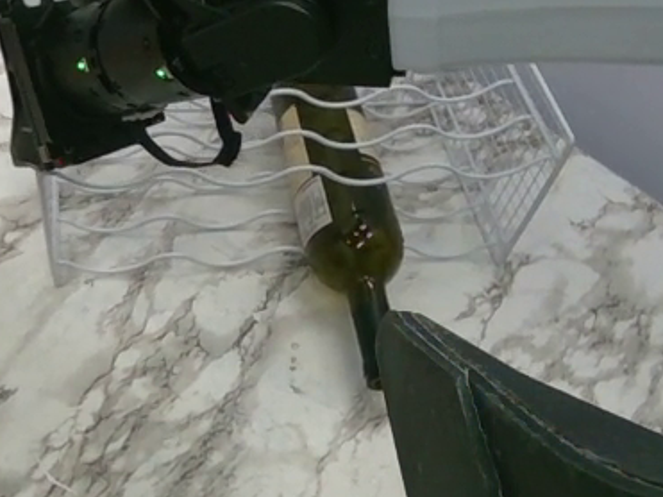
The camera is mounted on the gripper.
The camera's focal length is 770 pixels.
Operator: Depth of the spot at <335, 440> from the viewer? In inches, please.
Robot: That's 21.8 in.
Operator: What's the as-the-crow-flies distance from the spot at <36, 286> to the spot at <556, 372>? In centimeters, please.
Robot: Best guess: 40.4 cm.
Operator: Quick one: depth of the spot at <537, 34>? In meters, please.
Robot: It's 0.273 m away.
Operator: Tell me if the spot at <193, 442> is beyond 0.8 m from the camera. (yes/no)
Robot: no
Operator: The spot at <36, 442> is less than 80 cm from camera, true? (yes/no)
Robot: yes
